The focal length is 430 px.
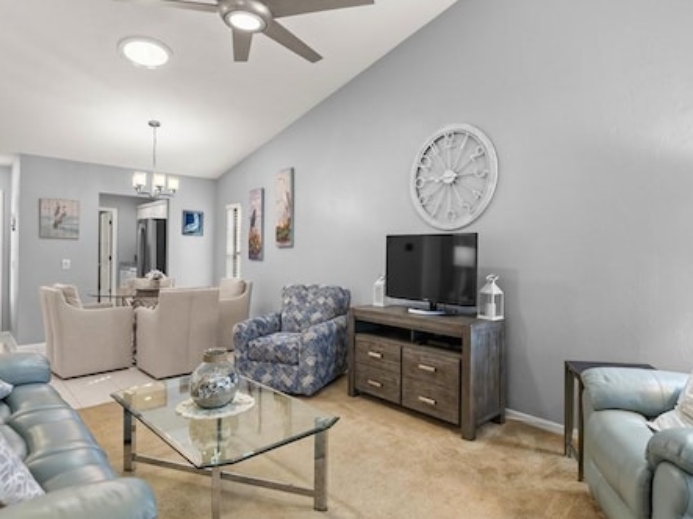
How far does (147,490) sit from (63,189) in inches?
231

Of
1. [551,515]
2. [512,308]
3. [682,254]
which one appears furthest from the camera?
[512,308]

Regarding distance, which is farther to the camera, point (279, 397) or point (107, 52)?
point (107, 52)

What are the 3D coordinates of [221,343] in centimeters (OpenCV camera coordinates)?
(-136, 92, 495)

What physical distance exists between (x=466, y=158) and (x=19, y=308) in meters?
5.65

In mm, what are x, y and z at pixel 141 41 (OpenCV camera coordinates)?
(-1612, -1744, 3606)

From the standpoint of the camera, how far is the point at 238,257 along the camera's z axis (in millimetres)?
6572

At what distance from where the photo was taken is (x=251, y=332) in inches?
164

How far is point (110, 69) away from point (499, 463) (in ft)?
14.5

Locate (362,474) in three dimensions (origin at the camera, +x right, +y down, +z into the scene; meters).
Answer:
(0.10, 1.19, 2.41)

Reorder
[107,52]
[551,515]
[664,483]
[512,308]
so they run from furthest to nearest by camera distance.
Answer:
[107,52] > [512,308] > [551,515] > [664,483]

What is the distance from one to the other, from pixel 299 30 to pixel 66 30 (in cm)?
175

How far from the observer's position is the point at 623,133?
2572 mm

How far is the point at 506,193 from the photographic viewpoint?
3169 mm

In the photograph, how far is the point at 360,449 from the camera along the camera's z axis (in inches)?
107

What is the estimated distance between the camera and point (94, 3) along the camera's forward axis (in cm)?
325

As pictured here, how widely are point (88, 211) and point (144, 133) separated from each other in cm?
158

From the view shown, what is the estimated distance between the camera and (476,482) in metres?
2.28

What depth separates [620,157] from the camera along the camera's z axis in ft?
8.47

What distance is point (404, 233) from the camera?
3928 mm

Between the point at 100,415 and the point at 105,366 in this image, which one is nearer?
the point at 100,415

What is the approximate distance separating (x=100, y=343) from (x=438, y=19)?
4.38 meters

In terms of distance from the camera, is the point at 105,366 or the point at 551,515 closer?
the point at 551,515
